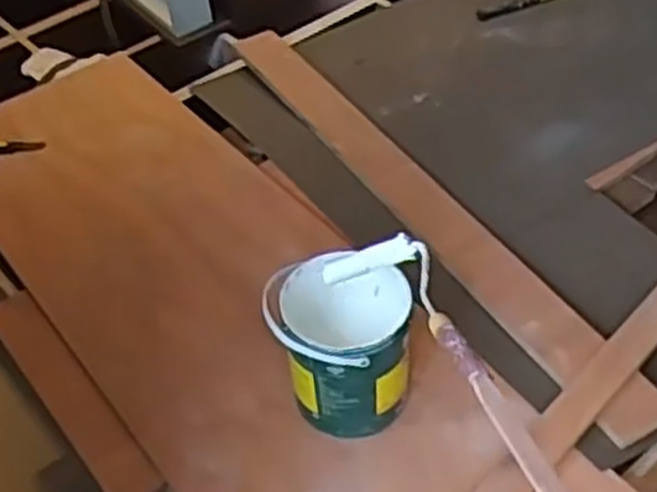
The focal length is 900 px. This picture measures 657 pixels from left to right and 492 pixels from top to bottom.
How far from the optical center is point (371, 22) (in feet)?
6.758

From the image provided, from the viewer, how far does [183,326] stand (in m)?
1.339

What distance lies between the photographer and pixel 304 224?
5.018ft

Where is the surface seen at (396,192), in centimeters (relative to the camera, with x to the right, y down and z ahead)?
(11.9, -9.4, 156.8)

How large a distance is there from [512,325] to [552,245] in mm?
192

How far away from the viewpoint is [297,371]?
120.3cm

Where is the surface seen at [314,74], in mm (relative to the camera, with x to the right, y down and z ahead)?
(-27, -344, 1800)

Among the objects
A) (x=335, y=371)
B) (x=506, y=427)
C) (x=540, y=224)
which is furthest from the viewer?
(x=540, y=224)

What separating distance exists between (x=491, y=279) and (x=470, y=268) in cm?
3.8

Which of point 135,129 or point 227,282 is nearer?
point 227,282

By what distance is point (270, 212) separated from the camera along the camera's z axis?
1528 mm

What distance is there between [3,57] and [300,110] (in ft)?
2.612

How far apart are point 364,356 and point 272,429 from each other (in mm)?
208

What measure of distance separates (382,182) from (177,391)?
21.58 inches

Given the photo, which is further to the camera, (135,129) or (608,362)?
(135,129)

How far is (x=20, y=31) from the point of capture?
6.871ft

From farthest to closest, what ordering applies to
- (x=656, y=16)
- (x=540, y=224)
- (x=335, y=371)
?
(x=656, y=16), (x=540, y=224), (x=335, y=371)

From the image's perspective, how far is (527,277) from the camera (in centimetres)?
141.2

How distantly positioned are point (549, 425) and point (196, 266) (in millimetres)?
589

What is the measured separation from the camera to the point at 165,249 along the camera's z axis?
1441 mm

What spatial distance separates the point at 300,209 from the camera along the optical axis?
1554 millimetres

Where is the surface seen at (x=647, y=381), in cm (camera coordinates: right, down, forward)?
(44.8, 19.0, 126.5)

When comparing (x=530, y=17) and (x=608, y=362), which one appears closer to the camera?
(x=608, y=362)
